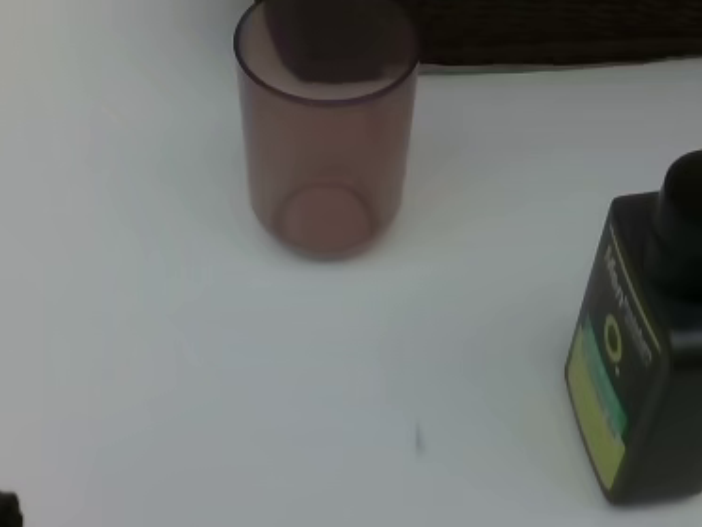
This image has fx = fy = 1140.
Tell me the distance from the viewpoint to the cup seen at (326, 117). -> About 40.2 centimeters
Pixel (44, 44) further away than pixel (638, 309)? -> Yep
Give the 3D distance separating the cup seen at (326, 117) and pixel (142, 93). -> About 15.8 centimeters
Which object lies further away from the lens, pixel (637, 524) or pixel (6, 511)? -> Pixel (637, 524)
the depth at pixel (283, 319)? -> About 45.4 centimeters
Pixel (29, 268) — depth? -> About 46.5 centimeters
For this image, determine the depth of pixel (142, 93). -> About 53.0 centimeters
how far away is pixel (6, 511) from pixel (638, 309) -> About 26.2 centimeters
